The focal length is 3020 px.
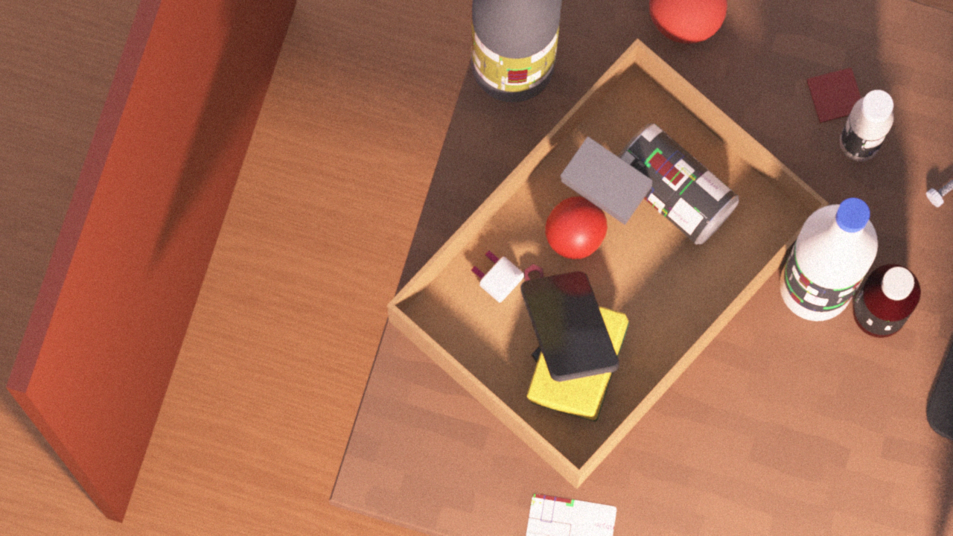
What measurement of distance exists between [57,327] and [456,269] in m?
0.423

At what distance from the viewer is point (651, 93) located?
3.165 metres

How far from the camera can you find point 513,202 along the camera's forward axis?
3.137 metres

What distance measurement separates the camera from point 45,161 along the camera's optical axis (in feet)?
12.660

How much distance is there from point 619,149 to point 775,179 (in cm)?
16.7

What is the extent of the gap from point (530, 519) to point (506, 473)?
53 mm

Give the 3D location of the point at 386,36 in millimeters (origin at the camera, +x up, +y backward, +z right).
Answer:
(299, -3900, -117)

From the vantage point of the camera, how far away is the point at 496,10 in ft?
9.588

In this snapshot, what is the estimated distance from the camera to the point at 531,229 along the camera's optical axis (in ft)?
10.272

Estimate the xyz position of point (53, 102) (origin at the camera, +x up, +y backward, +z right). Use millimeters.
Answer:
(213, -3877, -544)

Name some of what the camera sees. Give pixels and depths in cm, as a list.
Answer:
- bottle [887,301]: 300.3 cm

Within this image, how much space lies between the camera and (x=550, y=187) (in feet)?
10.306

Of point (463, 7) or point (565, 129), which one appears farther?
point (463, 7)

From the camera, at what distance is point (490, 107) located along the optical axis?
3.164m

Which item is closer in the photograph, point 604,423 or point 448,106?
point 604,423

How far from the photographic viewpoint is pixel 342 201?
12.630 feet

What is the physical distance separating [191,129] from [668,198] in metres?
0.615
